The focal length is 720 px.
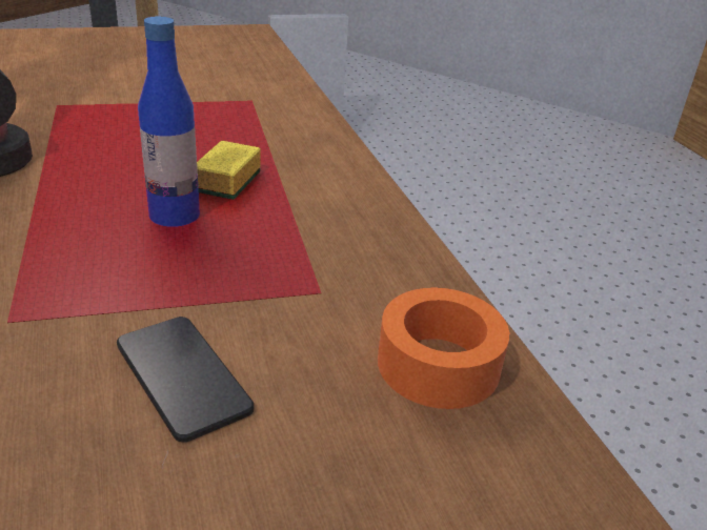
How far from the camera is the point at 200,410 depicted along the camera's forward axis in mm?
595

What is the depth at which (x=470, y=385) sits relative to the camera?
2.021 ft

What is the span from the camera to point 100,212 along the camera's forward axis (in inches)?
33.93

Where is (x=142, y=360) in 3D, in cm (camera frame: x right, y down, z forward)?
(-18.8, 8.5, 64.1)

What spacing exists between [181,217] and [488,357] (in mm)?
415

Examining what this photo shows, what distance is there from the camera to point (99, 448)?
1.854 feet

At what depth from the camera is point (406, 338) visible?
0.629 meters

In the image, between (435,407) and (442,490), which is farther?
(435,407)

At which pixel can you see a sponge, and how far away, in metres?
[227, 169], 0.901 metres

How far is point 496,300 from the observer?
2148 mm

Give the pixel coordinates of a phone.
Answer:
(184, 379)

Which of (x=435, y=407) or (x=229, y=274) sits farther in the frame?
(x=229, y=274)

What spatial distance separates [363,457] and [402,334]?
11.5 cm

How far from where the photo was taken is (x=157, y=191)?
823 millimetres

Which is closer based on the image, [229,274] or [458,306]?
[458,306]

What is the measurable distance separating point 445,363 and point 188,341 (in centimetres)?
24.0

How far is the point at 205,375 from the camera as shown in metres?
0.629

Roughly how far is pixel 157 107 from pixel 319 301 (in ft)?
0.890

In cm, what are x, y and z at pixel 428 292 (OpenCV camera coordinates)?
(7.3, 2.7, 68.8)
